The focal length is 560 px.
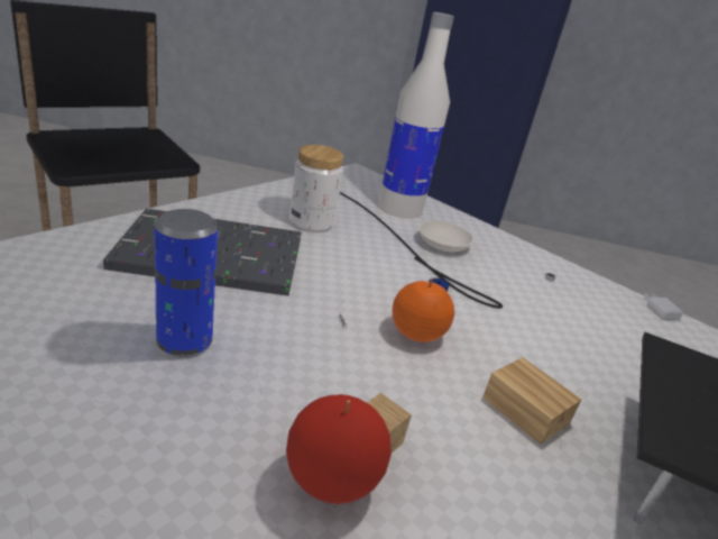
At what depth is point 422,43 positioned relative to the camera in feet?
7.456

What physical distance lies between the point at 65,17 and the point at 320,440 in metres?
1.827

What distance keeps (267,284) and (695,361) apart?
44.4 cm

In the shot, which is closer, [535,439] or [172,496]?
[172,496]

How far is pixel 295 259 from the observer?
0.700m

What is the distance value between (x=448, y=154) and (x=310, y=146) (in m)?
1.642

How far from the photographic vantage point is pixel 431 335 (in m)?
0.589

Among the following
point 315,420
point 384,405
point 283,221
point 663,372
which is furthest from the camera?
point 283,221

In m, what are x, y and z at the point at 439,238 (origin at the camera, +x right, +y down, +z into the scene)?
(0.122, -0.047, 0.848)

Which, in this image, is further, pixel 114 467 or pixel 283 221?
pixel 283 221

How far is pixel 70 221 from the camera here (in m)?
1.638

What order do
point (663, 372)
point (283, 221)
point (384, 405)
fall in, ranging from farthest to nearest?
point (283, 221)
point (663, 372)
point (384, 405)

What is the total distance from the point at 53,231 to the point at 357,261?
0.381 m

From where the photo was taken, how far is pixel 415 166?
2.815ft

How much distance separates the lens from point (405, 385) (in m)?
0.550

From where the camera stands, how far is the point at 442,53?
800 mm

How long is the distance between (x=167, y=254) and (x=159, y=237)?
1.5 cm

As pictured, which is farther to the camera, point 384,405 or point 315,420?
point 384,405

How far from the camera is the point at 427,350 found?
0.605m

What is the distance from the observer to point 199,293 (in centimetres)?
49.9

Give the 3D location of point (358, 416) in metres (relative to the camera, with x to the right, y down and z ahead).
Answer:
(0.000, 0.105, 0.402)

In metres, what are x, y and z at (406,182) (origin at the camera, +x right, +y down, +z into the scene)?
(0.074, -0.136, 0.871)

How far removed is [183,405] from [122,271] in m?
0.228
